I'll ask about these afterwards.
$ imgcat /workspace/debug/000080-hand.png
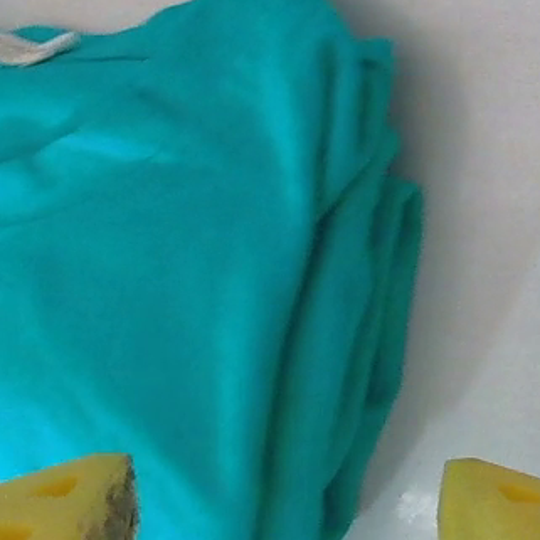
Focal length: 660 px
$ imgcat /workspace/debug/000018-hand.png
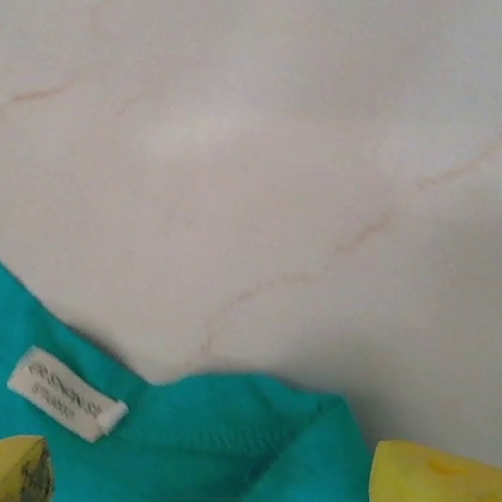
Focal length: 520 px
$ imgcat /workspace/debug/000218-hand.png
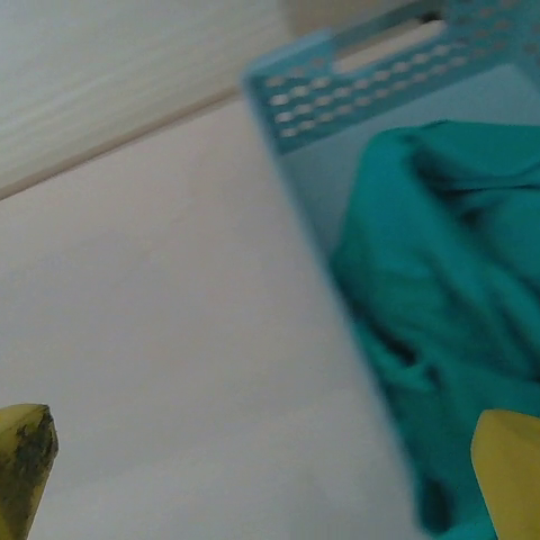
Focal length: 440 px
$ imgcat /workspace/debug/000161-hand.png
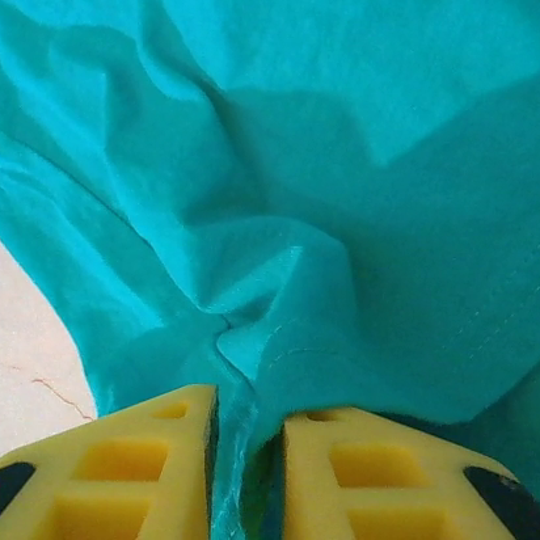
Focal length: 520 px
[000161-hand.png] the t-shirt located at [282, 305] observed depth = 4.8 in.
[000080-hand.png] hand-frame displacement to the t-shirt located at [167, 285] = 1.0 in to the left, 0.1 in up, 2.2 in forward.
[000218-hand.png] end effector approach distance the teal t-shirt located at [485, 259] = 4.0 in.
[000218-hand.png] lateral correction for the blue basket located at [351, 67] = Right.
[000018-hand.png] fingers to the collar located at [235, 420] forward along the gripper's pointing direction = 1.9 in.
